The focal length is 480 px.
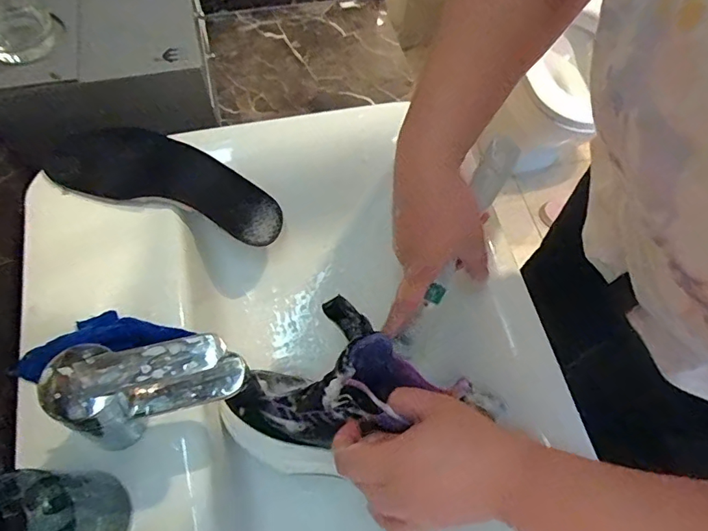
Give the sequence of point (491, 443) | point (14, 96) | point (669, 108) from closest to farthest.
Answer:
1. point (669, 108)
2. point (491, 443)
3. point (14, 96)

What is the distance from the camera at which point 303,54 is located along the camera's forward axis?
2.283 feet

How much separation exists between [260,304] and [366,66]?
0.39 metres

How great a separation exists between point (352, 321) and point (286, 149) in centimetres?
21.0

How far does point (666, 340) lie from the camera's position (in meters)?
0.40

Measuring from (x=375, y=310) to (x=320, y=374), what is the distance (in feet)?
0.31

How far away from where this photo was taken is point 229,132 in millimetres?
502

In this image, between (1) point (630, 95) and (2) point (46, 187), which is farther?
(2) point (46, 187)

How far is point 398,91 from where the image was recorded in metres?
0.68

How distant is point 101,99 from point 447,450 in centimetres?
44.7

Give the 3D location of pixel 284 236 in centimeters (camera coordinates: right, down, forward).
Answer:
(-7.7, -3.2, 53.8)

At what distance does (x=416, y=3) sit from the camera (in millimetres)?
1466

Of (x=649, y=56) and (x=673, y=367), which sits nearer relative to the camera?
(x=649, y=56)

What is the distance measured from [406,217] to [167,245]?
231 millimetres

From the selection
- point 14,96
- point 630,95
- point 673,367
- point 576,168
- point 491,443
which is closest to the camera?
point 630,95

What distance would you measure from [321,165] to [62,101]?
25.9 cm

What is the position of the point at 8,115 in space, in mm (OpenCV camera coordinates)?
(-328, -143, 456)

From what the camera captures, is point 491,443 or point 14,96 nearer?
point 491,443

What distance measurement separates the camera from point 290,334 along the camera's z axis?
538mm

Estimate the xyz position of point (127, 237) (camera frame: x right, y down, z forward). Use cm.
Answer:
(-21.3, -2.6, 45.2)

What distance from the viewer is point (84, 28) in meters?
0.52

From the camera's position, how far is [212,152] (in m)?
0.50

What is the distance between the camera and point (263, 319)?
21.13 inches
